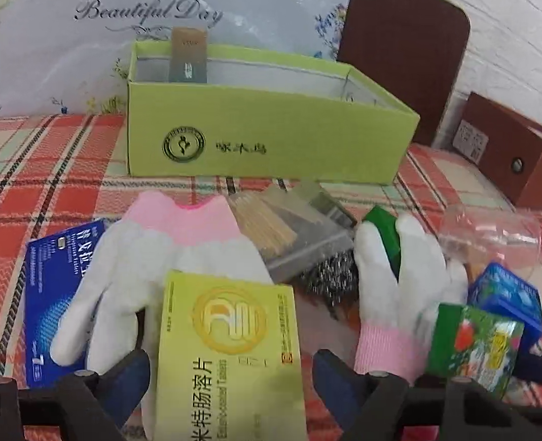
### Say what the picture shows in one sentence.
A robot gripper faces a cluttered table with a yellow medicine box, white and pink gloves, small colourful packages and an open lime-green box.

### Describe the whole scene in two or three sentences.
A table covered with a red plaid cloth holds a yellow medicine box, a blue box, white gloves with pink cuffs, and several small packages and plastic bags. Behind them sits an open lime-green box with a small upright box inside it, and a dark brown box is at the right. In the background are a white brick wall, a dark brown panel and a pale covering printed with flowers and the words "Beautiful Day".

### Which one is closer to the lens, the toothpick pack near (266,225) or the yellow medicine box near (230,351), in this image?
yellow medicine box

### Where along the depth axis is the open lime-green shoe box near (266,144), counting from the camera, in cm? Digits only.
33.0

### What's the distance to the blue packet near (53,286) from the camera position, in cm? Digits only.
18.3

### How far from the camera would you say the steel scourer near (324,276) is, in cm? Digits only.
22.9

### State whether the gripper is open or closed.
Open

